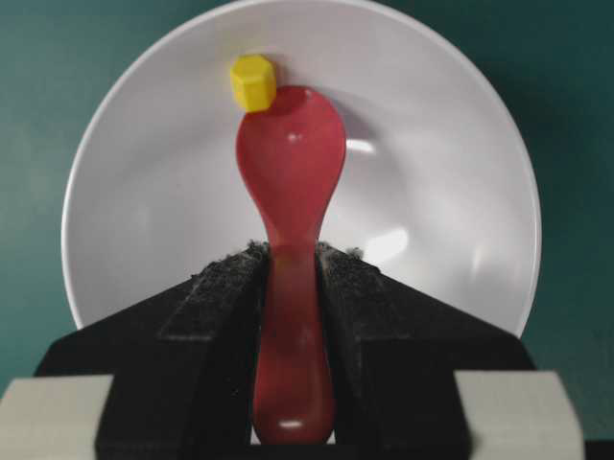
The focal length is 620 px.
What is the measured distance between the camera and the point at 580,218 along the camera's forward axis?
0.808 feet

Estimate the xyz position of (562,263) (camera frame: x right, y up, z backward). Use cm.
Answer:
(10.3, -1.0, -24.8)

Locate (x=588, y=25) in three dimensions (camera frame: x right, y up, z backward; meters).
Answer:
(0.111, 0.083, -0.243)

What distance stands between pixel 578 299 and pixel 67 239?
0.193m

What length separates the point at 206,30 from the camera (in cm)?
19.2

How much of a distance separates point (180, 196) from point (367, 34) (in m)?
0.092

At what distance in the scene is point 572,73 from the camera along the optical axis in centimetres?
24.5

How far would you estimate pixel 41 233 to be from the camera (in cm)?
28.2

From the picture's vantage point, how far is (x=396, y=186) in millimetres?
238

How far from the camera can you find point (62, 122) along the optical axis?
0.916ft

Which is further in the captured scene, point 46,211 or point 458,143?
point 46,211

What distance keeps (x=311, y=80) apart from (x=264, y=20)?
0.103ft

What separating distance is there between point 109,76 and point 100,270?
0.103m

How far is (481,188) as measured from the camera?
20.7 centimetres

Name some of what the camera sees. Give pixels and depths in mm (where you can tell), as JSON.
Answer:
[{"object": "large round white bowl", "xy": [451, 192], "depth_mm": 221}, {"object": "glossy pink-red spoon", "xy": [290, 163]}]

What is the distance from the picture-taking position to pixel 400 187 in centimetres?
23.7

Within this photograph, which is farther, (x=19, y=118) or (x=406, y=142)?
(x=19, y=118)

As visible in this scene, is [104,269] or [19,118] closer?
[104,269]
